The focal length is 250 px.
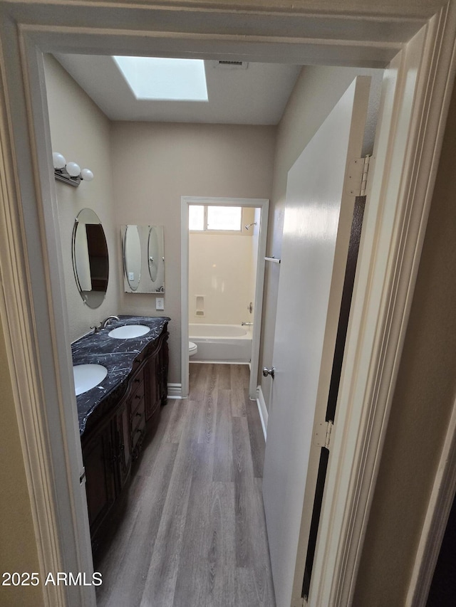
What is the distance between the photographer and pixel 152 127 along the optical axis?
2.32 metres

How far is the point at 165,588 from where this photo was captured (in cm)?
123

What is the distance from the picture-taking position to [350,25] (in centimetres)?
47

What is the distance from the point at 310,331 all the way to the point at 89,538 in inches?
40.8

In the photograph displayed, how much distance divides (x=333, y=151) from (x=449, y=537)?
45.2 inches

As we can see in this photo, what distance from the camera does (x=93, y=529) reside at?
121cm

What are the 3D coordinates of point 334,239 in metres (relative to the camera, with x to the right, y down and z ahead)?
(0.29, -0.17, 0.69)

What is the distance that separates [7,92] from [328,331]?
0.90 m

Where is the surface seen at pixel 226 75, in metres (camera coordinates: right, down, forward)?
(-0.01, -1.51, 1.68)

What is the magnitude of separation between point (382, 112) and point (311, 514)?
1155 millimetres

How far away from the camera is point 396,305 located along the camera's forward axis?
0.53 meters

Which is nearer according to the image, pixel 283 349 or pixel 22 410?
pixel 22 410

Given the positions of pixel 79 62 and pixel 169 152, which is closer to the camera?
pixel 79 62

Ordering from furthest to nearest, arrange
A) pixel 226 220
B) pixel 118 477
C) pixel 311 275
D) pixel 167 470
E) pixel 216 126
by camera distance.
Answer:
pixel 226 220, pixel 216 126, pixel 167 470, pixel 118 477, pixel 311 275

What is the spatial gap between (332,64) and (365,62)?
7cm

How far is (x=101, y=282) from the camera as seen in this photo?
7.47 feet

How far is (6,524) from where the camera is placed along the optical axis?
0.69 metres

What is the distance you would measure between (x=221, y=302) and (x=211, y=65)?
10.2 feet

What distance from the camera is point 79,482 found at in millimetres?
789

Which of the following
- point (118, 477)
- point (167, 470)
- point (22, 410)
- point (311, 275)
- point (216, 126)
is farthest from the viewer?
point (216, 126)

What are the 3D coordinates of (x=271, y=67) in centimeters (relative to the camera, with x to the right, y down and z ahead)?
(27, -147, 158)

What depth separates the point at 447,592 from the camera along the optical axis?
72 centimetres

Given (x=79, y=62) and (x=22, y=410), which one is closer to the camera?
(x=22, y=410)
